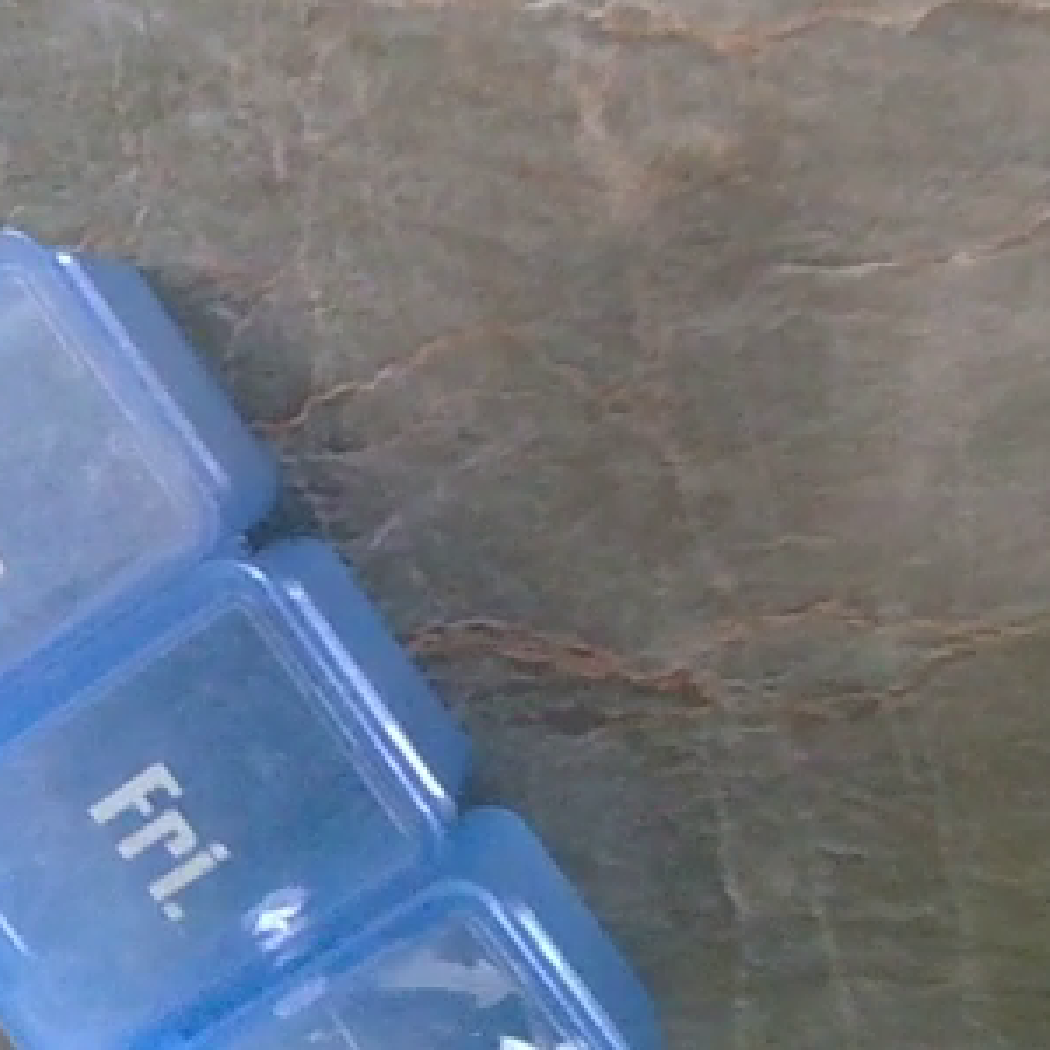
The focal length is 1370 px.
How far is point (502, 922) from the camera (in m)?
0.102
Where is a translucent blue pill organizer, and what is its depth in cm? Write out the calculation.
Position in the image: (246, 771)
Edges: (70, 662), (285, 964)
Size in the image = √((285 - 70)² + (964 - 662)²) = 371 px
Physical size ≈ 2.8 cm
Distance = focal length × physical size / size in the image = 1370 × 2.8 / 371 = 10.3 cm
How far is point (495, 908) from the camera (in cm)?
10.2
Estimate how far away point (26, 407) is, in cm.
9.9
